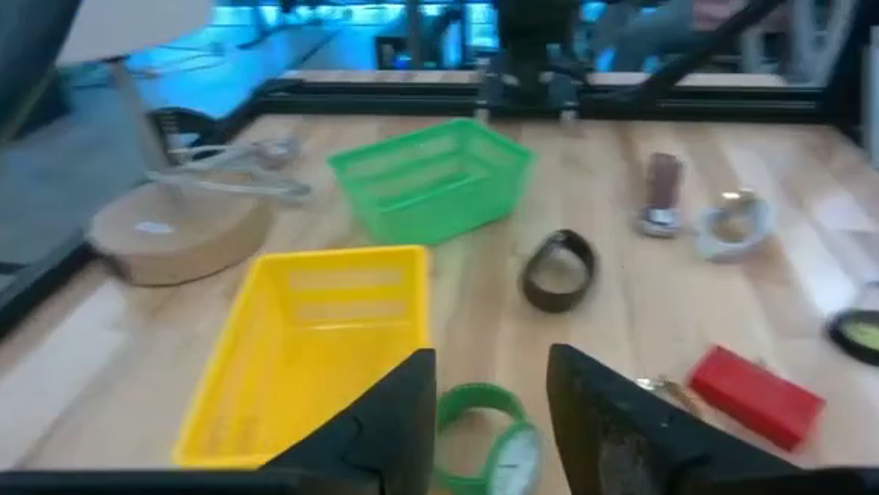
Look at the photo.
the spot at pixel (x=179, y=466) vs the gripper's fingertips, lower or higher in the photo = lower
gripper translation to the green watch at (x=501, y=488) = right 1.2 cm, down 11.3 cm, forward 8.6 cm
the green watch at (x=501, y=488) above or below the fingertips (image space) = below
